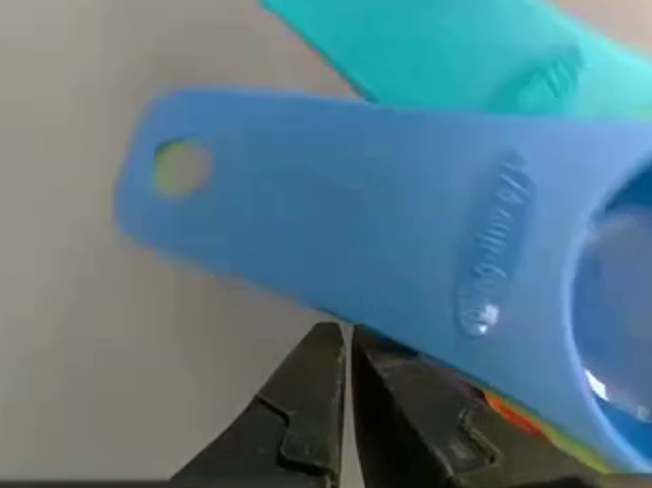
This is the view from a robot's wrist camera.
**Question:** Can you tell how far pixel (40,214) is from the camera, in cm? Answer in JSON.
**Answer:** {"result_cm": 16.0}

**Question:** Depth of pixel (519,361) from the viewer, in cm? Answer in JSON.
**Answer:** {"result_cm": 9.5}

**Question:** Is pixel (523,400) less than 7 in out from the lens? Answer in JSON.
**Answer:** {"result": true}

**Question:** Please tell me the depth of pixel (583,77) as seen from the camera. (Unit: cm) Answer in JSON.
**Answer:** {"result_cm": 10.4}

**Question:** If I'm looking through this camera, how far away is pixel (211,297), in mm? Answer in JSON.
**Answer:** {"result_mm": 161}

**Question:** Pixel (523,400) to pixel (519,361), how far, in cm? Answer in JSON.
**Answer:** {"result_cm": 0.6}

